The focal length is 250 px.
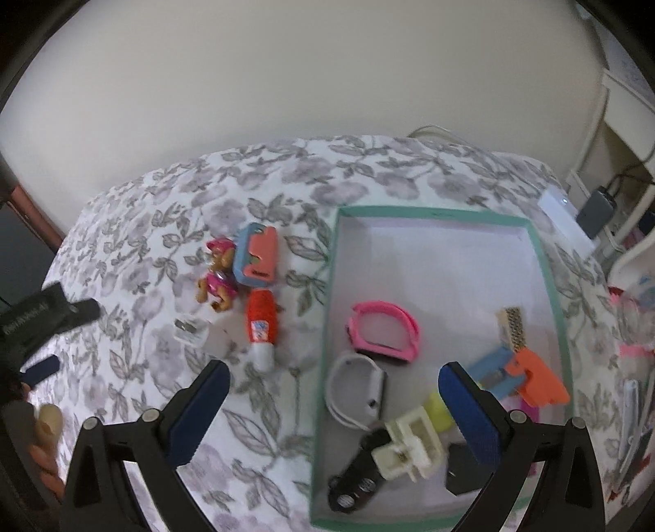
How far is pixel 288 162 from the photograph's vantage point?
0.35 m

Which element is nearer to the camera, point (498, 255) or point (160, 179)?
point (498, 255)

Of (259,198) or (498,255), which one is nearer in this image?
(498,255)

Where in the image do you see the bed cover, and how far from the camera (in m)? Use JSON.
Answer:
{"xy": [123, 245], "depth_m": 0.337}

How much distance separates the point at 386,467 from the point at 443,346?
0.12 metres

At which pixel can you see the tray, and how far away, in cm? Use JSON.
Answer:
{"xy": [329, 286], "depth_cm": 21.8}

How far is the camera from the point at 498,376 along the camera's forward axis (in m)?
0.16

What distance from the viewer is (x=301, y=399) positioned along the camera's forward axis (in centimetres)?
19.9

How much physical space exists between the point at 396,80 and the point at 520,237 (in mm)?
312

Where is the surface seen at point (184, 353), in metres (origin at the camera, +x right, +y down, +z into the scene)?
(-0.158, 0.070, 0.229)

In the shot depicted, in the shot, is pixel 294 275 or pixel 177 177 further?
pixel 177 177

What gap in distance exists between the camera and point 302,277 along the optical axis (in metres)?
0.26

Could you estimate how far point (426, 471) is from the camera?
5.07 inches

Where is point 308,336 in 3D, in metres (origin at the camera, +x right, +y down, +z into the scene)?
(-0.022, 0.044, 0.226)

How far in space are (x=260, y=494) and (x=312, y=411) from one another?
0.10 m

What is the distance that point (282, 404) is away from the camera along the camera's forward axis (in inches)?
7.82

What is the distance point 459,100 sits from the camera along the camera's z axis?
30.1 cm

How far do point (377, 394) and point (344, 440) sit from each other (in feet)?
0.18

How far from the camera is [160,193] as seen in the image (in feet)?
1.27
